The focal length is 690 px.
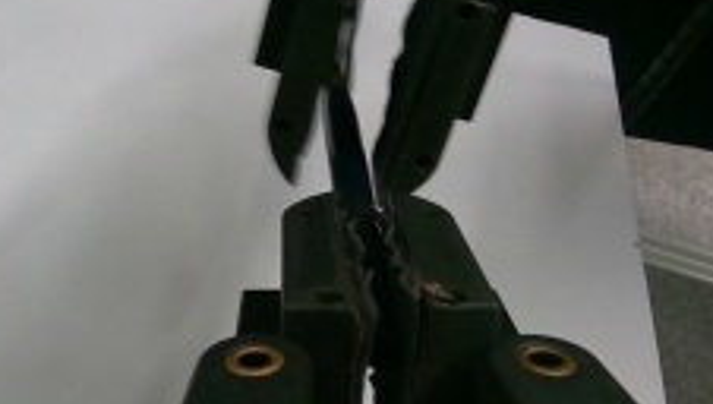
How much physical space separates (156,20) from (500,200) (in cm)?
21.7

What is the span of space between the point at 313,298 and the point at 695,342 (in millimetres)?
1270

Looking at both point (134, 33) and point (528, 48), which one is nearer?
point (134, 33)

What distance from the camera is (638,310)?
28.1 centimetres

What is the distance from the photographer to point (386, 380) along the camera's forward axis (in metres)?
0.087

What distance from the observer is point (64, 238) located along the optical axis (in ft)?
0.819

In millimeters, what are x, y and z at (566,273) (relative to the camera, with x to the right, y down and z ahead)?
(85, 30, 289)

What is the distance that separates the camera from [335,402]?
0.079m

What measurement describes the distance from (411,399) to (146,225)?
0.203 m

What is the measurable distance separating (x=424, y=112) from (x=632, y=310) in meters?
0.191

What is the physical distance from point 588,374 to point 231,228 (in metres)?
0.212

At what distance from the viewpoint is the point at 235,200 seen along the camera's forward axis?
0.284 metres

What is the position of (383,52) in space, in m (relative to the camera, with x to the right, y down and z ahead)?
(0.014, -0.086, 0.402)

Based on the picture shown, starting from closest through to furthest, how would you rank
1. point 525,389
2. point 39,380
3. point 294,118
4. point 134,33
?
point 525,389
point 294,118
point 39,380
point 134,33

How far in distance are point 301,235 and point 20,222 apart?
0.196m

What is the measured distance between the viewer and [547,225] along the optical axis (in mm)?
310

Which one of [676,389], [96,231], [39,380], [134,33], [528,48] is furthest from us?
[676,389]

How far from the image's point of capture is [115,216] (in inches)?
10.37

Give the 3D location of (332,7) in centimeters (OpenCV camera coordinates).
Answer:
(-0.4, -3.1, 11.2)

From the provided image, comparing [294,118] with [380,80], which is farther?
[380,80]

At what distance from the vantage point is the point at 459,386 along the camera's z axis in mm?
80

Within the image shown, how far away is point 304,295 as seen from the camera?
0.080 metres
